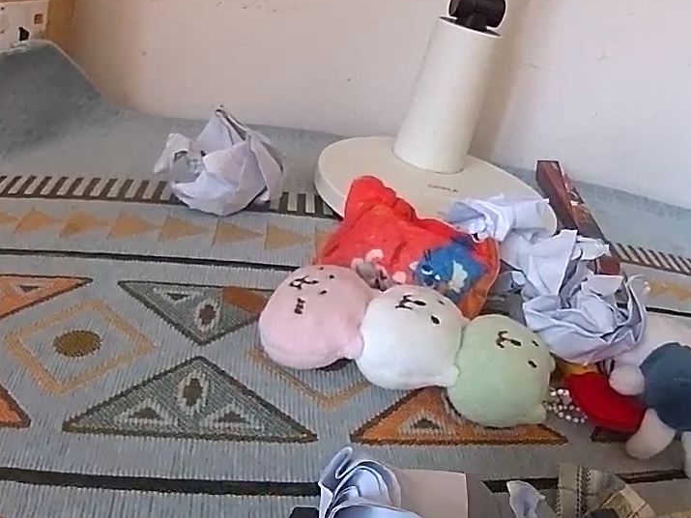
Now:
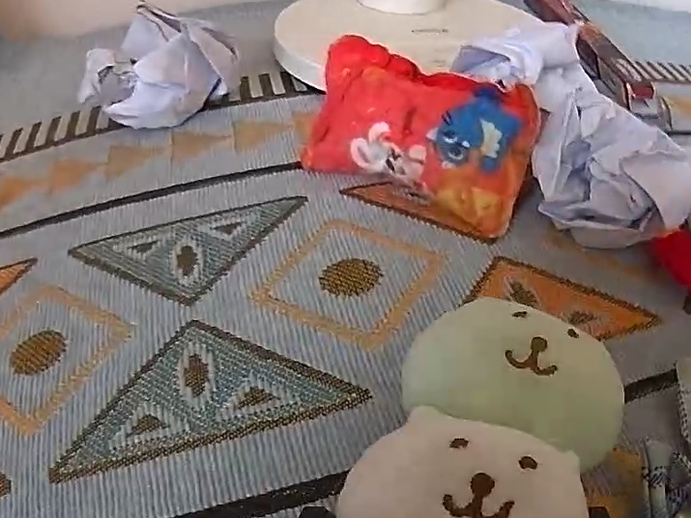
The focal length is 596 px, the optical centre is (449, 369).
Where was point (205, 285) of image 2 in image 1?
[216, 335]
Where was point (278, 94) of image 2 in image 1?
[309, 212]
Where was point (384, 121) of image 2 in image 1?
[379, 248]
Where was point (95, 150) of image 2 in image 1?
[155, 215]
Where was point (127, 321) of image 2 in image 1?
[151, 342]
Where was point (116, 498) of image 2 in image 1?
[108, 453]
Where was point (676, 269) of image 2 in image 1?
[582, 402]
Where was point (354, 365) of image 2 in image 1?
[310, 416]
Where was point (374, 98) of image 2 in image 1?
[376, 229]
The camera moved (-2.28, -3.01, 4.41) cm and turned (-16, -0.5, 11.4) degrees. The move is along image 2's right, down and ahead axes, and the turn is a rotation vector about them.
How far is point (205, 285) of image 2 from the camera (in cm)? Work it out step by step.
Same point in image 1: (216, 335)
Lens distortion: too large to triangulate
Estimated depth ≈ 16.8 cm
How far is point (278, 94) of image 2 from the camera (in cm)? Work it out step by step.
Same point in image 1: (309, 212)
Lens distortion: too large to triangulate
Estimated depth ≈ 24.2 cm
